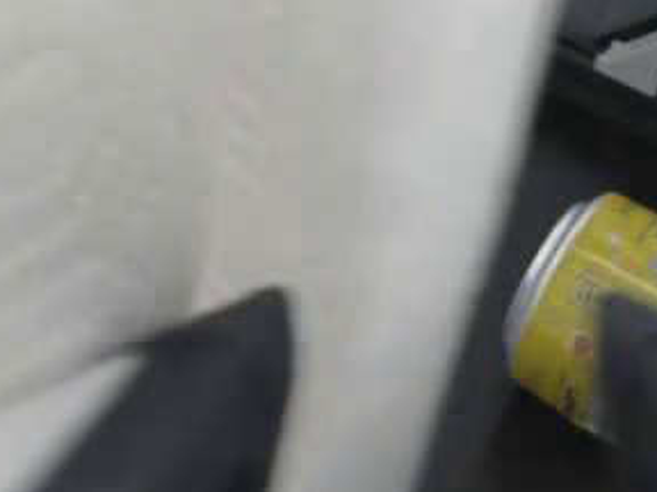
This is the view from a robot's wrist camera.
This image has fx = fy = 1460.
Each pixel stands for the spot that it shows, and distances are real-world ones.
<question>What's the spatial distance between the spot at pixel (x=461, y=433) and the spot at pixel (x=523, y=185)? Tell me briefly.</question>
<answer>0.137 meters</answer>
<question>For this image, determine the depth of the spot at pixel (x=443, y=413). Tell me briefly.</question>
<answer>About 0.430 meters from the camera.</answer>
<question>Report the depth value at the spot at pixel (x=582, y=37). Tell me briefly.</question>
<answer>0.583 meters from the camera.</answer>
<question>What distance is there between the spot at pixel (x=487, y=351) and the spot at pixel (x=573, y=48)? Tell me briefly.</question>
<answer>Roughly 0.177 meters.</answer>
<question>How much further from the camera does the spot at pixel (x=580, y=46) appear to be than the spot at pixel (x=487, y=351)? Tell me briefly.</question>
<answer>The spot at pixel (x=580, y=46) is farther by 0.128 meters.</answer>
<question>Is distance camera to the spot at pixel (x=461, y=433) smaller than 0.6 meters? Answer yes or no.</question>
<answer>Yes.</answer>
